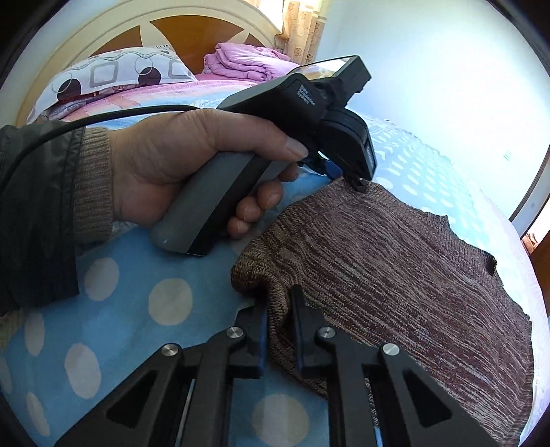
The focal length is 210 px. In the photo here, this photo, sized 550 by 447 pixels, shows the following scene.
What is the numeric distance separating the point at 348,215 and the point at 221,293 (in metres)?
0.124

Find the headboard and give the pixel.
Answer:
[165, 31]

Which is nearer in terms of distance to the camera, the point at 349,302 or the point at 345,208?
the point at 349,302

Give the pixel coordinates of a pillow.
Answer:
(113, 75)

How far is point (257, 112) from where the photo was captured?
109 mm

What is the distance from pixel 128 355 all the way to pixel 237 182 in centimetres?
11.4

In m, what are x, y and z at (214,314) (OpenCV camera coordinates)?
(-0.033, 0.041, 0.102)

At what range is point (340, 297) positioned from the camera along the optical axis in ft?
0.394

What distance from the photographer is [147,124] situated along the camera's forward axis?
0.294 ft

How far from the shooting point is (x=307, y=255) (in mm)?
137

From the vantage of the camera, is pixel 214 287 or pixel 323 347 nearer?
pixel 323 347

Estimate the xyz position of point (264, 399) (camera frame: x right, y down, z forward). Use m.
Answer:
(-0.006, 0.076, 0.077)

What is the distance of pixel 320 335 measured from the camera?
0.074 metres

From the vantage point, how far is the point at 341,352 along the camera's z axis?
64 millimetres

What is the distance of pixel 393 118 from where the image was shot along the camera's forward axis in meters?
1.592

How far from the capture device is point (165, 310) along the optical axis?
95 mm

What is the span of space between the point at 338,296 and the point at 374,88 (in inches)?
89.23

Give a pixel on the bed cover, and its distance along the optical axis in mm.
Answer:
[130,309], 88 mm

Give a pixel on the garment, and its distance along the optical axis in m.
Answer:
(395,261), 0.152 m

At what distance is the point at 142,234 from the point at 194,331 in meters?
0.077

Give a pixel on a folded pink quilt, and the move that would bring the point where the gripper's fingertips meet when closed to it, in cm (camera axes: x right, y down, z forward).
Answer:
(248, 65), offset (-13.3, -79.8, 57.9)

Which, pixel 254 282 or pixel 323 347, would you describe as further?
pixel 254 282
